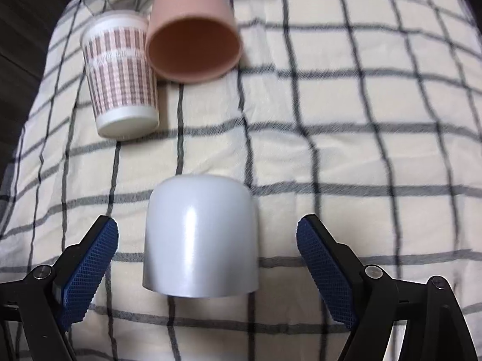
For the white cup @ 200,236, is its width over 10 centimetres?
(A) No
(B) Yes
(A)
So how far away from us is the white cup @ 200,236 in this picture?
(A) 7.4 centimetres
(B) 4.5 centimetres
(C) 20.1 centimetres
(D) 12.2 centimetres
(D)
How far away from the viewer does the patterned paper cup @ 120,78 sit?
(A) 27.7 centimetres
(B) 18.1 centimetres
(B)
